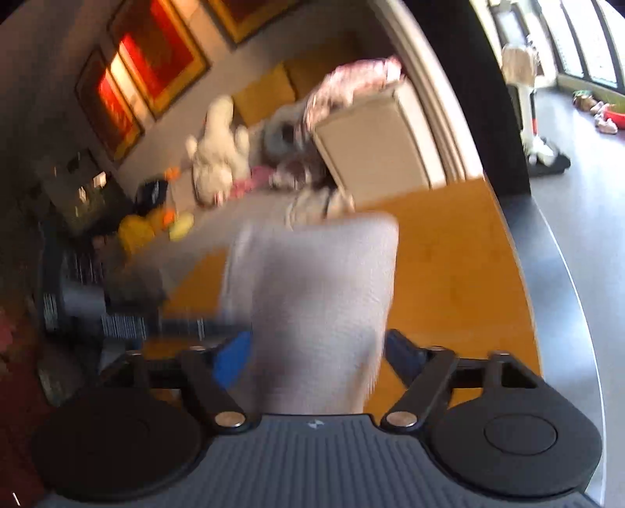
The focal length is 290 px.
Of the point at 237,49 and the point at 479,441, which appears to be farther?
the point at 237,49

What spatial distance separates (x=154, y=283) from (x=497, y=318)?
5.527 feet

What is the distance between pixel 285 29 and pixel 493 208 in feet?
4.964

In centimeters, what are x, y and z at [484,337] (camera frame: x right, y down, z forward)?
(12.0, 5.1, 17.8)

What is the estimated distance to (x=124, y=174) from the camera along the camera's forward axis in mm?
2250

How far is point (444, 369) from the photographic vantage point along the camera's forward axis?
0.251 ft

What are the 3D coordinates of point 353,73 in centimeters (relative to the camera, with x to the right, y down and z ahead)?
(10.1, -50.6, 64.3)

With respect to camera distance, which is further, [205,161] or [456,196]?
[205,161]

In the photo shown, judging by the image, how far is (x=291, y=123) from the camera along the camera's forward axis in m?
1.208

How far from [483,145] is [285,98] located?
991 millimetres

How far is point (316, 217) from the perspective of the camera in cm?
83.2

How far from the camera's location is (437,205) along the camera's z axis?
0.342 m

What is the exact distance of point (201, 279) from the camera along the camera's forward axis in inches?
21.17

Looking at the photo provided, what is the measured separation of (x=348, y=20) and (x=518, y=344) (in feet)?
5.017

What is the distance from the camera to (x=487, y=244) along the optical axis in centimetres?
24.6

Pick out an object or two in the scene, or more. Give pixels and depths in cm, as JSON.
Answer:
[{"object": "desk", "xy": [449, 273], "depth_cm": 24.5}, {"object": "beige sofa", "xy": [372, 144], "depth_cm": 65.1}]

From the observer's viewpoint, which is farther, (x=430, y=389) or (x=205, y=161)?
(x=205, y=161)

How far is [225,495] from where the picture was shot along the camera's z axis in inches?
1.36
